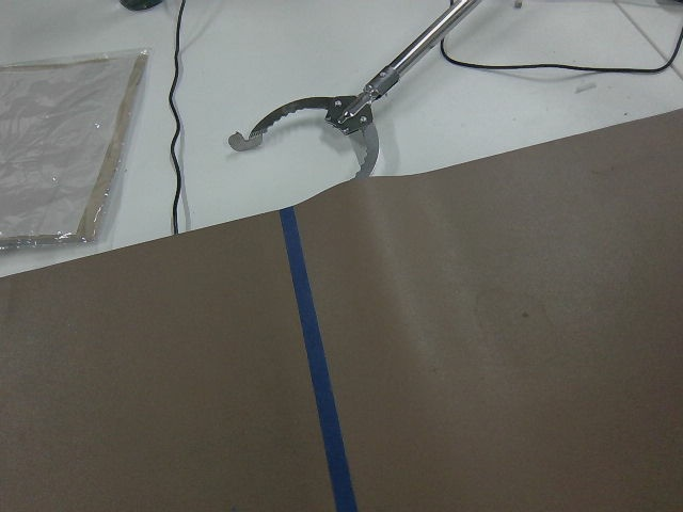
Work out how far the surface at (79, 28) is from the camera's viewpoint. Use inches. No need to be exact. Looks like 26 in.
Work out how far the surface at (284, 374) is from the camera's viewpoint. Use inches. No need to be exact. Looks like 11 in.
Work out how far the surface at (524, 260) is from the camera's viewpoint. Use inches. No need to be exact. Looks like 12 in.
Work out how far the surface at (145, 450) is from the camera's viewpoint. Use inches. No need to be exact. Looks like 11 in.
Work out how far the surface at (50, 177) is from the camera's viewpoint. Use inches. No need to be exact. Looks like 20 in.
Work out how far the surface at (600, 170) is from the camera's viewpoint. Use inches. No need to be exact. Looks like 13 in.
